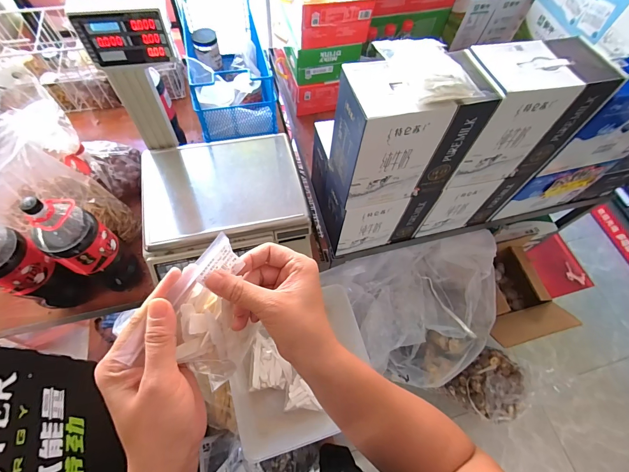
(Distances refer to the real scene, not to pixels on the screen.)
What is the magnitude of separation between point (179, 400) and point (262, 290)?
0.330 feet

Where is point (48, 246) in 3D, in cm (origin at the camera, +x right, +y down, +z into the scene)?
(-45.6, 1.9, 53.2)

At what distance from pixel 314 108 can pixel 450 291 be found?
70.8 cm

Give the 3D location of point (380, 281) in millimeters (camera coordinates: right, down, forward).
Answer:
(190, 132, 900)

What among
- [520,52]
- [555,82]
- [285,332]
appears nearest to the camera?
[285,332]

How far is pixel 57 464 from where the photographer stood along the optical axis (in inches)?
17.07

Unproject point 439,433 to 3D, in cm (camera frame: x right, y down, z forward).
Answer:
(11.9, 18.8, 29.5)

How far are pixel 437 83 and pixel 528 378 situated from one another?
108.4 centimetres

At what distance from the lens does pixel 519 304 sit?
118.0 centimetres

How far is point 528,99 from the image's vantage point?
48.6cm

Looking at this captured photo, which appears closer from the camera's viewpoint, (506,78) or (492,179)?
(506,78)

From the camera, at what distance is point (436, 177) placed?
0.600 metres

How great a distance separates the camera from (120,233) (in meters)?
0.736

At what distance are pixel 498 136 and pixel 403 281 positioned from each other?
20.18 inches

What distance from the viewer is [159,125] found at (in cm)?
70.2

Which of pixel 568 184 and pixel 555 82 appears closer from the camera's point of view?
pixel 555 82

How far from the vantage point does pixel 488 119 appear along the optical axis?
49.0cm

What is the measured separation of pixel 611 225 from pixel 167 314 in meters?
2.296

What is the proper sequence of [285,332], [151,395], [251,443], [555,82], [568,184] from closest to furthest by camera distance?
1. [151,395]
2. [285,332]
3. [555,82]
4. [251,443]
5. [568,184]

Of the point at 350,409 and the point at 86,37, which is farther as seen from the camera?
the point at 86,37

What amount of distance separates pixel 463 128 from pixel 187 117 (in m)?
0.838

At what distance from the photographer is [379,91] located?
1.557 feet

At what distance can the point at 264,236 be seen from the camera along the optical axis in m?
0.682
